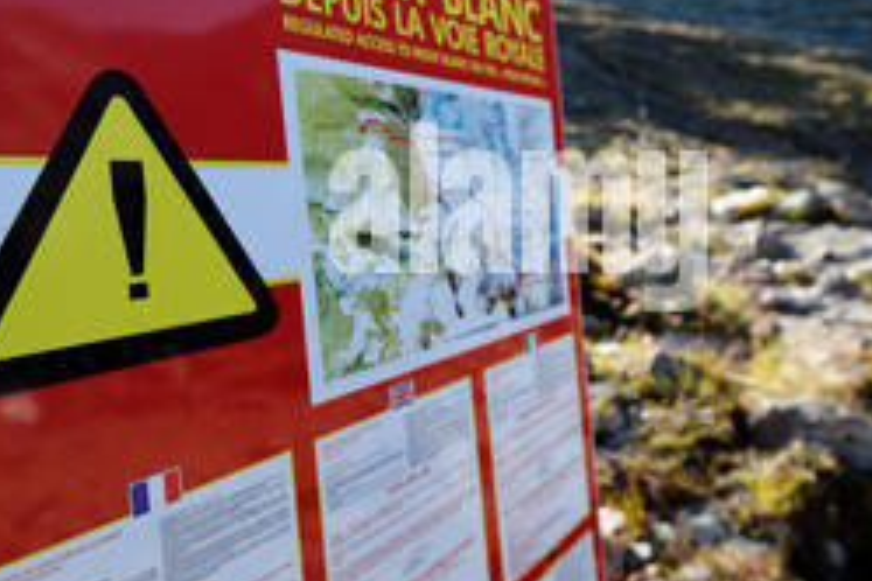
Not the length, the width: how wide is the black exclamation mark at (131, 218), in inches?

0.9 in

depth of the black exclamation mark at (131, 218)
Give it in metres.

0.728 m

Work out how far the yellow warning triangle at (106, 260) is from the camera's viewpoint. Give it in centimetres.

71.2 cm

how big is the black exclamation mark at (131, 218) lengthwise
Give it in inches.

4.8 in

